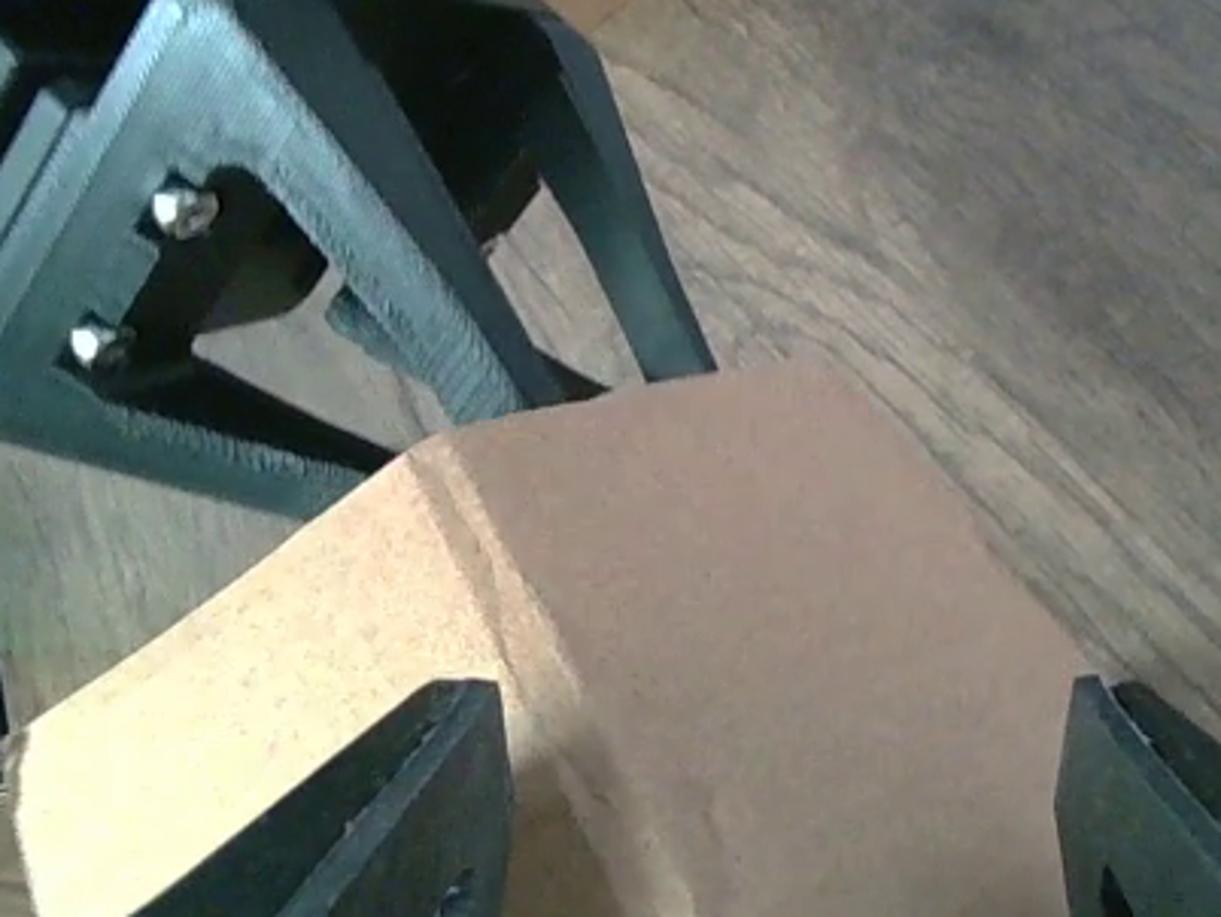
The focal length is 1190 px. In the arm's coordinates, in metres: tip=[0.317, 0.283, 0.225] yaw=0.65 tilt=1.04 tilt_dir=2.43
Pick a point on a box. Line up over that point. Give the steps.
Box: at (788, 699)
Going straight down, the gripper lands at: (803, 761)
Error right in the image ≈ -0.002 m
Error up in the image ≈ 0.007 m
Image right, in the arm's axes = (cos(yaw), sin(yaw)) = (cos(0.65), sin(0.65)) = (0.796, 0.605)
Image up, in the arm's axes = (-sin(yaw), cos(yaw)) = (-0.605, 0.796)
Move = error right × image right + error up × image up = -0.002 × (0.796, 0.605) + 0.007 × (-0.605, 0.796) = (-0.006, 0.004) m
Goal = tip + move = (0.317, 0.283) + (-0.006, 0.004) = (0.311, 0.287) m
Distance to move = √((-0.006)² + 0.004²) = 0.007 m
Lined up to begin with (within 0.02 m)? 0.007 < 0.02, so yes
